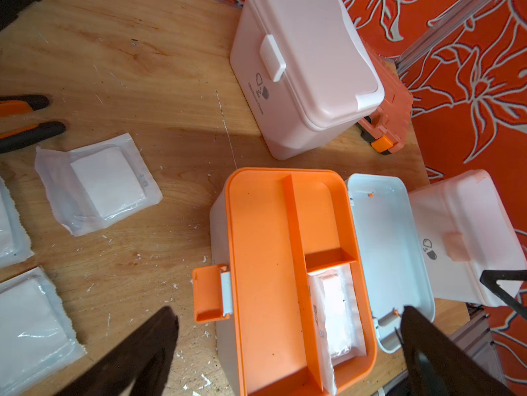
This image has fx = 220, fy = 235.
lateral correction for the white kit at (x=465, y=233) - right
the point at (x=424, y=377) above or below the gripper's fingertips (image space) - below
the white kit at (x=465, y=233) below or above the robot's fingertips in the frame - above
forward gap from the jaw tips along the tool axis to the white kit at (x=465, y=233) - 0.246 m
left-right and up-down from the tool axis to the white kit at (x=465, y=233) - right: 0.303 m / down: 0.143 m
